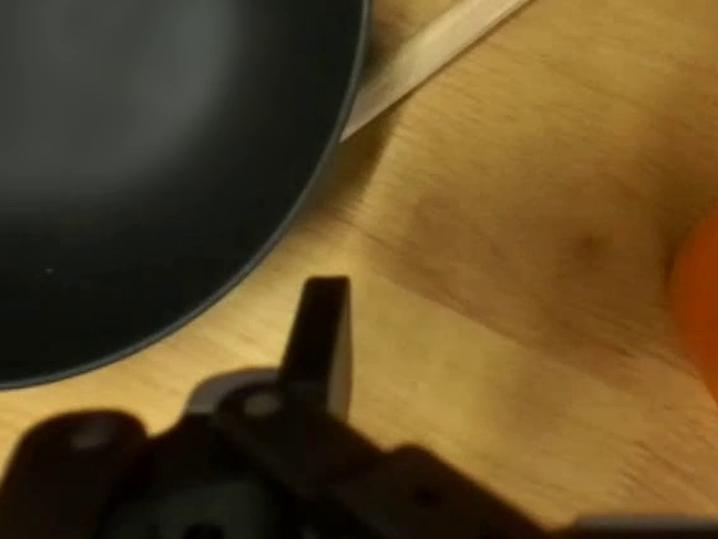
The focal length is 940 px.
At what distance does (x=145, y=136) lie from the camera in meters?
0.259

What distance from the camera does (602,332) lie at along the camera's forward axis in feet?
0.854

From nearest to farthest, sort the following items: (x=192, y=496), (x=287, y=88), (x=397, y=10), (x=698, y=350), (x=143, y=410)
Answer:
(x=192, y=496)
(x=698, y=350)
(x=287, y=88)
(x=397, y=10)
(x=143, y=410)

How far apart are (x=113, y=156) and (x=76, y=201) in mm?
16

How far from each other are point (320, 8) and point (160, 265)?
0.074m

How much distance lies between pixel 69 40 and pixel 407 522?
8.14 inches

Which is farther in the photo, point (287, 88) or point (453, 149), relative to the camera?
point (453, 149)

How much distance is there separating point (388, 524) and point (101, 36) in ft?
0.665

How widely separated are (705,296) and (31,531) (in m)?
0.148

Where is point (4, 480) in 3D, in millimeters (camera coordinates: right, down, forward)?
(-37, 22, 105)

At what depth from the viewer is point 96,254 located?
9.94 inches

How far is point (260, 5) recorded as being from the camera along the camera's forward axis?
0.246 metres

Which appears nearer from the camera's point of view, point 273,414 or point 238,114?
point 273,414

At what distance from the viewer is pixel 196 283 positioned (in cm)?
21.1

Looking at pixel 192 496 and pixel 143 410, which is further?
pixel 143 410

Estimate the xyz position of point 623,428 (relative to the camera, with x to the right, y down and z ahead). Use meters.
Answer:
(0.075, 0.045, 0.263)

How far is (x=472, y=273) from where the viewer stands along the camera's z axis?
26.1 centimetres

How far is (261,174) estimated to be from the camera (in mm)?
227

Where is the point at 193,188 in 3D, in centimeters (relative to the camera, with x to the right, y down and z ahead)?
(-4.3, -2.2, 25.2)

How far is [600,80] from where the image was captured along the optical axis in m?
0.252

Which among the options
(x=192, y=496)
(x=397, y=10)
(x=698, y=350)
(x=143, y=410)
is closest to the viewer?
(x=192, y=496)

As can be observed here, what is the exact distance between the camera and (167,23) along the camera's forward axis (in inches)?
10.04

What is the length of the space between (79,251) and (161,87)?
4.9 centimetres
